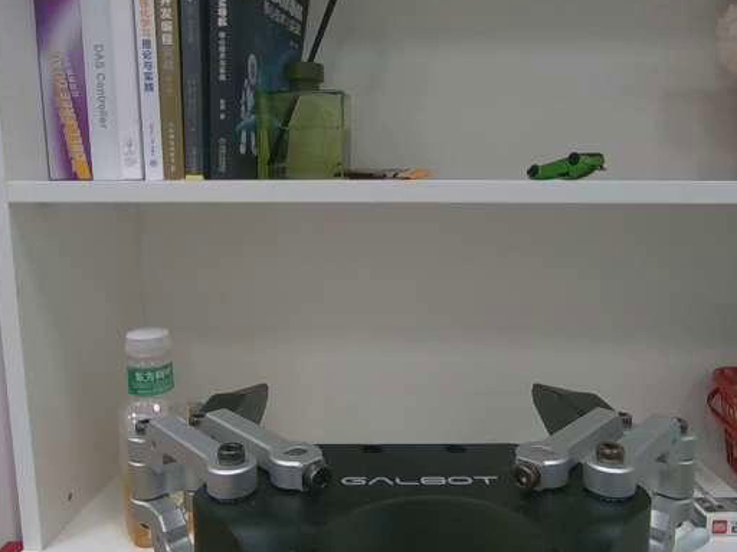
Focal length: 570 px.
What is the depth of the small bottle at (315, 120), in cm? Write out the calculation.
Real size: about 9.2 cm
Edges: (258, 120), (349, 120)
Apparent size = 349 - 258 = 91 px
Depth = focal length * real size / apparent size = 570 * 9.2 / 91 = 57.6 cm
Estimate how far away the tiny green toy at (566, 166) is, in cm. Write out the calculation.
Real size: about 7.7 cm
Edges: (530, 168), (603, 164)
Apparent size = sqrt((603 - 530)^2 + (168 - 164)^2) = 73 px
Depth = focal length * real size / apparent size = 570 * 7.7 / 73 = 60.1 cm
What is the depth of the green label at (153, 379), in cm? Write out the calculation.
Real size: about 4.0 cm
Edges: (129, 382), (173, 378)
Apparent size = sqrt((173 - 129)^2 + (382 - 378)^2) = 44 px
Depth = focal length * real size / apparent size = 570 * 4.0 / 44 = 51.8 cm
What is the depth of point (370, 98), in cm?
69.2
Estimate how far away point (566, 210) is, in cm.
69.8
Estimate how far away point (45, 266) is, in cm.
53.7
